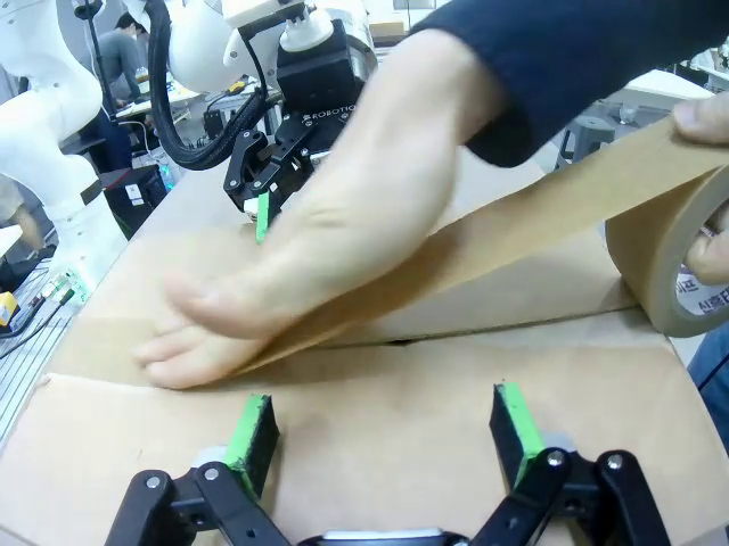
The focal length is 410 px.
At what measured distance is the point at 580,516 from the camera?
8.8 cm

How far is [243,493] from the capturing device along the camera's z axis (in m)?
0.092

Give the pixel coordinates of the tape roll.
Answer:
[674,256]

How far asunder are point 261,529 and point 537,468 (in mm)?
69

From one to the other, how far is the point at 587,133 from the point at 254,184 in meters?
2.356

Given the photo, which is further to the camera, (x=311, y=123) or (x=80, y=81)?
(x=80, y=81)

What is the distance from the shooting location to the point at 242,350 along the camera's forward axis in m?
0.192

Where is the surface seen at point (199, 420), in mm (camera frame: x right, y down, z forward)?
(-75, 62, 169)

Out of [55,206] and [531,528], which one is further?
[55,206]

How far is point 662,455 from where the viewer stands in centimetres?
12.8

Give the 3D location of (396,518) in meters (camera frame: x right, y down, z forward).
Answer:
(0.011, 0.084, 0.130)

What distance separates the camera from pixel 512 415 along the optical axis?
4.43 inches

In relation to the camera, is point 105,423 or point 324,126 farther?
point 324,126

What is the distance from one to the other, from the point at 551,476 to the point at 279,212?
8.68 inches

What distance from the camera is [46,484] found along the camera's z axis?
0.459 feet

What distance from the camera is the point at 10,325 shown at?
1.899 ft

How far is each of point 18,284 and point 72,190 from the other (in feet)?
1.548

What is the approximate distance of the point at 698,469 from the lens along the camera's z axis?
0.119 meters
